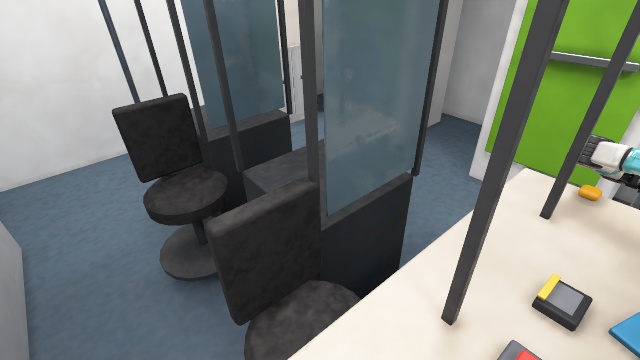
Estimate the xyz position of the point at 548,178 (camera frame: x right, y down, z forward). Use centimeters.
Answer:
(87.2, -0.6, 123.3)

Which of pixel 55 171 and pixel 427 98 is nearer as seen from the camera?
pixel 427 98

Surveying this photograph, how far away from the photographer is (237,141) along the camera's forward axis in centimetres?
139.5

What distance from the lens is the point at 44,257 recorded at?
2.05 metres

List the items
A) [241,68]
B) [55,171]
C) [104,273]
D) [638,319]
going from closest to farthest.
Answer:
[638,319], [241,68], [104,273], [55,171]

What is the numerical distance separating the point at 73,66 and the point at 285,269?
2762 millimetres

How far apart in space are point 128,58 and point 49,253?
1.74 meters

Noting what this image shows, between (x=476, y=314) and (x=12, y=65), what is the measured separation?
3.35 m

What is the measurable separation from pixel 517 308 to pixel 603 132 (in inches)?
66.32

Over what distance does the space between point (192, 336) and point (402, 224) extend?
1.17 m

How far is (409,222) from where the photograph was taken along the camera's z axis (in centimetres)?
223.4

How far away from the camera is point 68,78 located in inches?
104.63

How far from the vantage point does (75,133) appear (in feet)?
9.34

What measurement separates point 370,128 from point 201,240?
1.36 m

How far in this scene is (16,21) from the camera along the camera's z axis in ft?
7.66

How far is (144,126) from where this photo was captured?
163.6cm

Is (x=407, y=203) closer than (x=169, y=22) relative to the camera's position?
Yes

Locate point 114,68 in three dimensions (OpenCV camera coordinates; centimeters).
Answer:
(-180.0, -97.7, 283.1)

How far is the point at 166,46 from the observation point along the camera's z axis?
3.02 metres

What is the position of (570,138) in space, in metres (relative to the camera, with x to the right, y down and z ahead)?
(1.548, -0.256, 1.997)

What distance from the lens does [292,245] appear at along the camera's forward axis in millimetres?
1035

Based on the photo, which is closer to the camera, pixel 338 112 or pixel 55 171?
pixel 338 112

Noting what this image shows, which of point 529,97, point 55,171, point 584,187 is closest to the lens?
point 529,97
